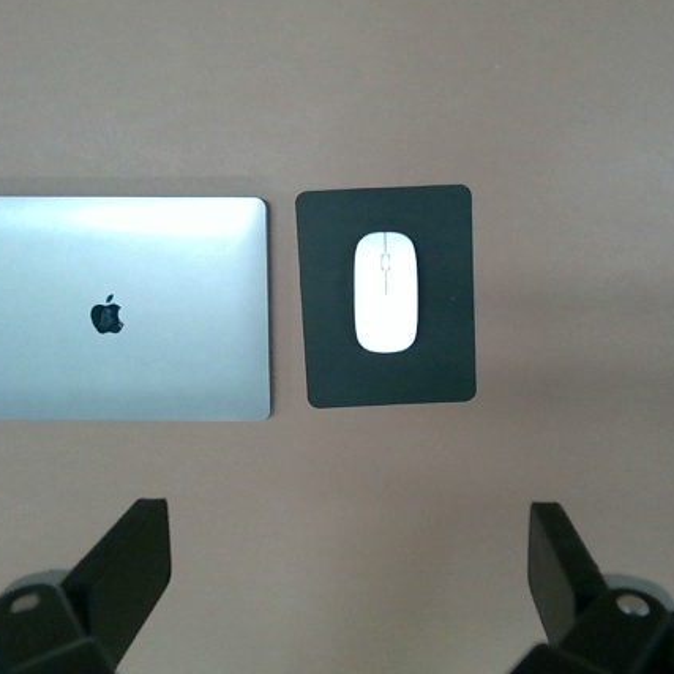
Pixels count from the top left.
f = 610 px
**Question:** Suppose a light puff of air blows the closed laptop slightly toward the camera's left. Do the closed laptop and the mouse end up closer together or further apart?
**Answer:** Further apart

**Question:** If someone blew on the closed laptop from the side facing away from the middle of the photo, which way would it drift in the image, right or left?
**Answer:** Right

